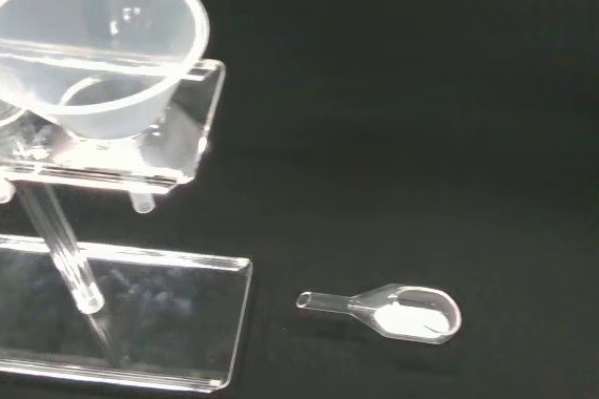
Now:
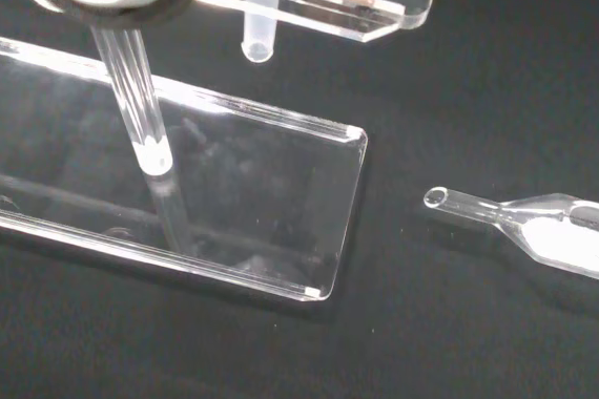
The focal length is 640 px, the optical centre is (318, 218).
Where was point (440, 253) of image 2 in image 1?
[313, 341]
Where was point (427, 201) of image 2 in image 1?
[298, 303]
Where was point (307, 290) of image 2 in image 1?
[211, 382]
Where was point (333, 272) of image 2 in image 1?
[230, 365]
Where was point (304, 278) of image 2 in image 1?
[208, 374]
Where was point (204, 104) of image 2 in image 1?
[126, 257]
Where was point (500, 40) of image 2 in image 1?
[350, 182]
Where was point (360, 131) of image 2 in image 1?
[247, 261]
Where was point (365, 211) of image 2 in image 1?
[254, 318]
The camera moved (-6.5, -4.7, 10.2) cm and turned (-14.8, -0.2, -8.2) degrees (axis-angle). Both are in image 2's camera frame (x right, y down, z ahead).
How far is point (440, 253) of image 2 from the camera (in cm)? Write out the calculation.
Same point in image 1: (313, 341)
Lens distortion: small
With the camera's turn undone = (313, 341) rotated by (14.8, 0.2, 8.2) degrees = (310, 173)
Shift in x = 310 - 440 = -130 px
Pixels from centre = 310 - 318 = -8 px
Depth = (focal length * move right - pixels from centre * move ahead) / shift = (640 * (-6.5) - (-8) * 10.2) / (-130) = (-4160 - (-81.6)) / (-130) = -4078.4 / (-130) = 31.4 cm
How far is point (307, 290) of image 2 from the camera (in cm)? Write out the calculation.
Same point in image 1: (211, 382)
Lens distortion: small
With the camera's turn undone = (211, 382) rotated by (14.8, 0.2, 8.2) degrees = (206, 198)
Shift in x = 206 - 307 = -101 px
Pixels from centre = 206 - 318 = -112 px
Depth = (focal length * move right - pixels from centre * move ahead) / shift = (640 * (-6.5) - (-112) * 10.2) / (-101) = (-4160 - (-1142.4)) / (-101) = -3017.6 / (-101) = 29.9 cm
